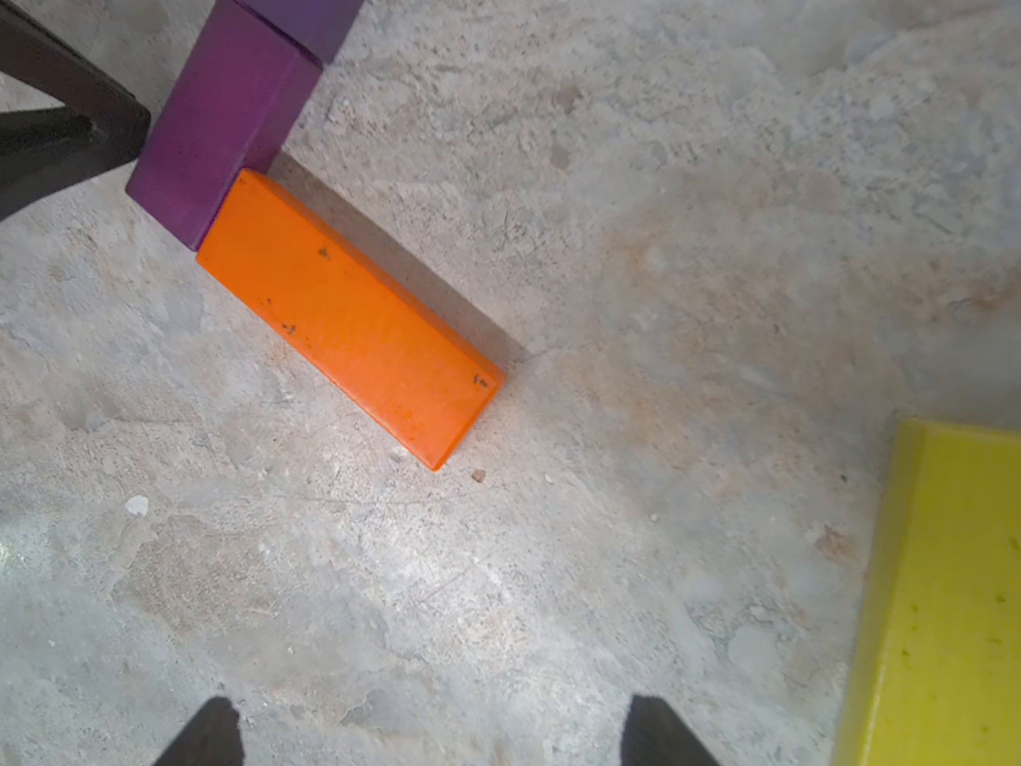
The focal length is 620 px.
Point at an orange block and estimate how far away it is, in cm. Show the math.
Pixel: (312, 286)
Opposite edges: (220, 210), (471, 424)
Span in pixels = √((471 - 220)² + (424 - 210)²) = 330 px
True span ≈ 9.1 cm
Depth = focal length · true span / span in pixels = 620 · 9.1 / 330 = 17.1 cm
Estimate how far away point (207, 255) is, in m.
0.181
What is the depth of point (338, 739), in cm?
19.9
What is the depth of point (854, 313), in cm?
14.8
